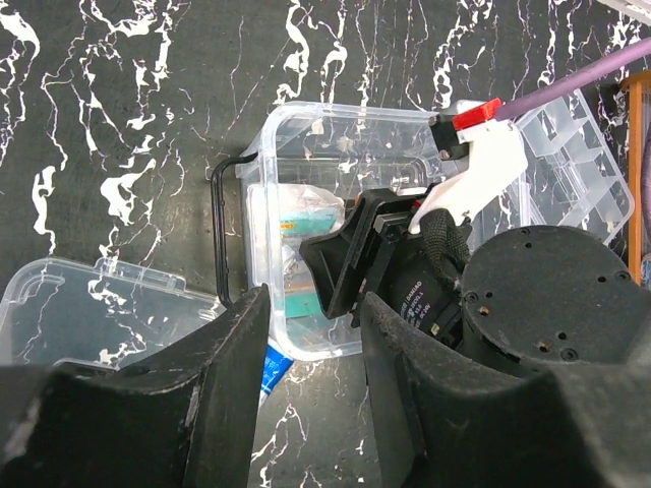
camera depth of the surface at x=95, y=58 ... 31 centimeters
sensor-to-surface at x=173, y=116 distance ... 34 centimeters
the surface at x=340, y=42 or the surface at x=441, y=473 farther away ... the surface at x=340, y=42
